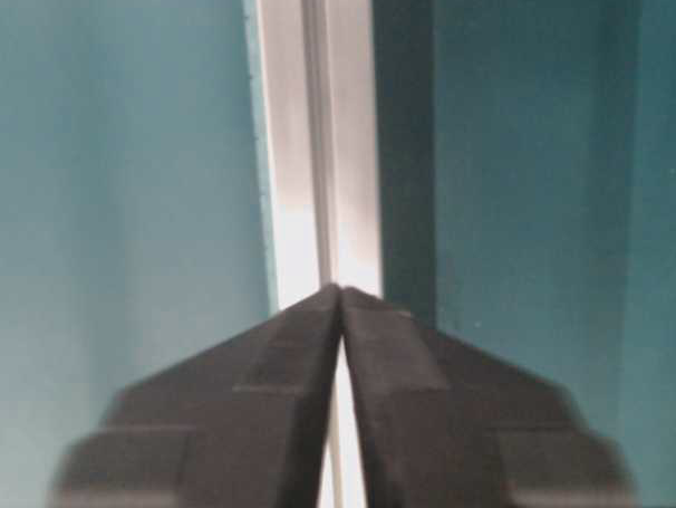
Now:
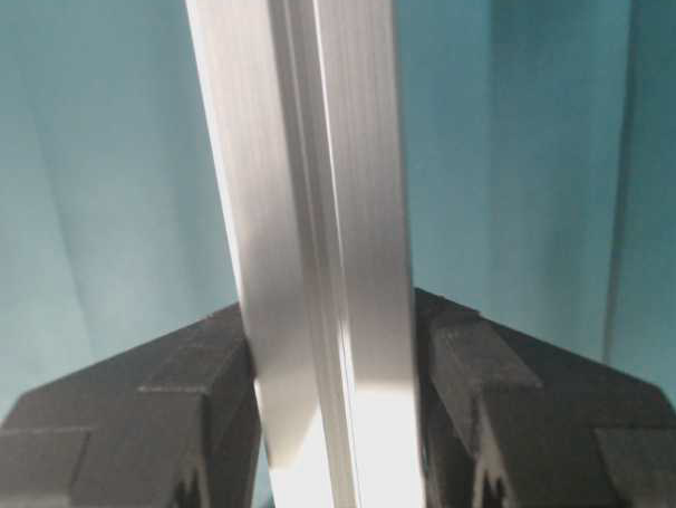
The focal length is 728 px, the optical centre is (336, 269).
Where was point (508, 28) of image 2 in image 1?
[639, 91]
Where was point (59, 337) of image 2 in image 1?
out of view
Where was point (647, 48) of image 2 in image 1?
out of view
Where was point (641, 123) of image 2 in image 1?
out of view
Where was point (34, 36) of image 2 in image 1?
out of view
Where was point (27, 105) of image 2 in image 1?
out of view
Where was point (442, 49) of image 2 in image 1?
[528, 123]
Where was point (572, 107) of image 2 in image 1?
out of view
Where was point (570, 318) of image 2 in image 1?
out of view
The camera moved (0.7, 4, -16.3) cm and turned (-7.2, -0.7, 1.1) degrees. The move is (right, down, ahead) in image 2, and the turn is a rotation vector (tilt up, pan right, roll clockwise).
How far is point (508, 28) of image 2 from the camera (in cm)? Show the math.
Same point in image 1: (639, 91)
Lens distortion: small
Corrected for the turn = (639, 91) rotated by (7.2, 0.7, -1.1) degrees = (658, -17)
Shift in x = 658 - 508 = 150 px
Pixels from centre = 658 - 336 = 322 px
Depth = (focal length × move right - pixels from centre × move ahead) / shift = (728 × 0.7 - 322 × (-16.3)) / 150 = (509.6 - (-5248.6)) / 150 = 5758.2 / 150 = 38.4 cm
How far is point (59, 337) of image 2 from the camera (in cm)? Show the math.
Same point in image 1: out of view, so can't triangulate
Depth by eye ≈ 46.1 cm
